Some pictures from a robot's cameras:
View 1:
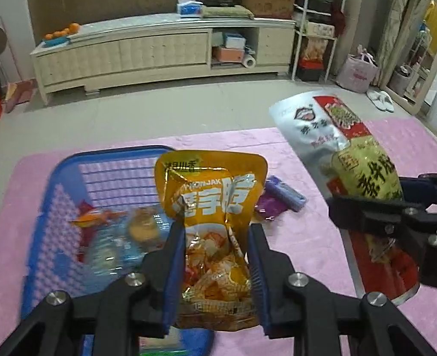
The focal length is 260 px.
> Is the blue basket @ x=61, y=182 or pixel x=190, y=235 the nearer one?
Pixel x=190, y=235
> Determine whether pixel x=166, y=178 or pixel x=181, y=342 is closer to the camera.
Pixel x=166, y=178
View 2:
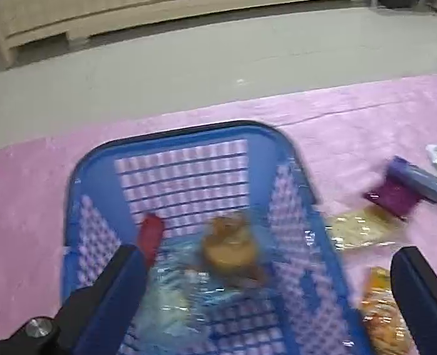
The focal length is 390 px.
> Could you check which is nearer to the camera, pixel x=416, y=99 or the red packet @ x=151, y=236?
The red packet @ x=151, y=236
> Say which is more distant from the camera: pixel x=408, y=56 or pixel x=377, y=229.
Pixel x=408, y=56
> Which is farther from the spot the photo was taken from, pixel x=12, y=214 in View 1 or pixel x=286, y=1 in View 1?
Pixel x=286, y=1 in View 1
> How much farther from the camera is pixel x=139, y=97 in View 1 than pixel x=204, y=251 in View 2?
116.9 cm
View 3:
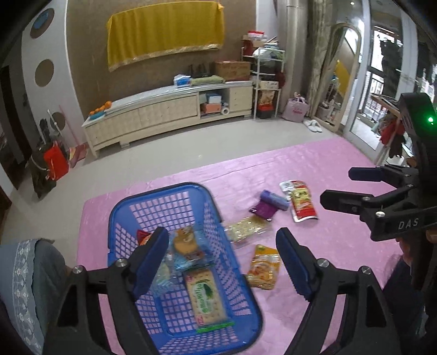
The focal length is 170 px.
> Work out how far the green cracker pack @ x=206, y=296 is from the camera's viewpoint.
25.0 cm
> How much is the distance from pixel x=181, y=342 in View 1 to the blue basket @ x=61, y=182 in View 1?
25.2 cm
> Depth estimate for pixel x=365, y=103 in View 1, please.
164.4 cm
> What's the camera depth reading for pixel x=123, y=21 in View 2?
149.8 cm
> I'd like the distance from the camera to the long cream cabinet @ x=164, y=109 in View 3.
134.3 cm
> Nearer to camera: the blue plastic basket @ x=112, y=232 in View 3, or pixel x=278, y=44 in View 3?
The blue plastic basket @ x=112, y=232 in View 3
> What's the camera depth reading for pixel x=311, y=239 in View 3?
33.8 cm
